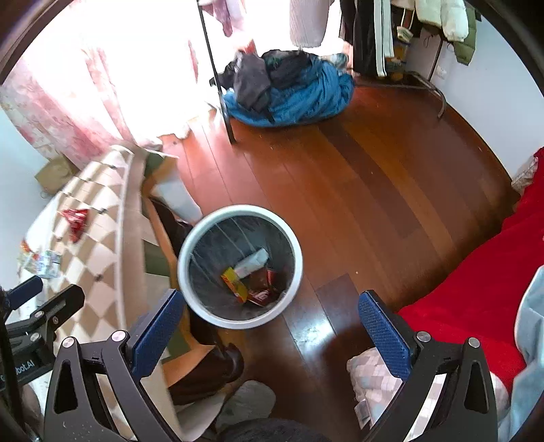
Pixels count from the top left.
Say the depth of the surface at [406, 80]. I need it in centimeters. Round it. 102 centimeters
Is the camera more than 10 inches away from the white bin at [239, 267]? Yes
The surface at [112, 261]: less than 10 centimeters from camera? No
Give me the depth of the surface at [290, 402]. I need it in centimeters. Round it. 50 centimeters
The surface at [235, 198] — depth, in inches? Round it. 31 inches
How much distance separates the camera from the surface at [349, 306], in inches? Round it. 24 inches
